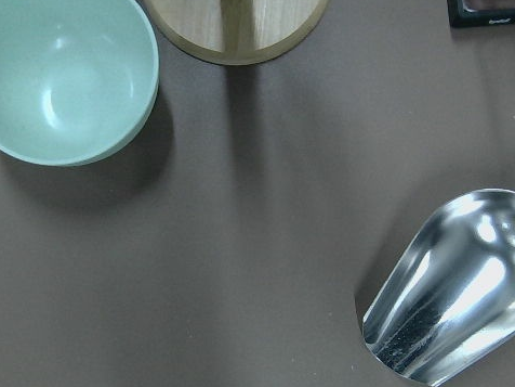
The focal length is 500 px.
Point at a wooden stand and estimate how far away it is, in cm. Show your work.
Location: (223, 27)
Opposite edges: (159, 27), (313, 27)
Size in the image = 313 - 159 = 154 px
Physical size: about 11.8 cm
Distance = focal length * physical size / size in the image = 500 * 11.8 / 154 = 38.3 cm
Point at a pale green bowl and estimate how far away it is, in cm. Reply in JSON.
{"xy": [58, 65], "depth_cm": 37.7}
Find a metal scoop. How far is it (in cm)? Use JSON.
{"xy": [483, 269], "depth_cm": 34.6}
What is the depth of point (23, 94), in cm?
36.8
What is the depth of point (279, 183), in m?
0.38
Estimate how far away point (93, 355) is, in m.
0.38
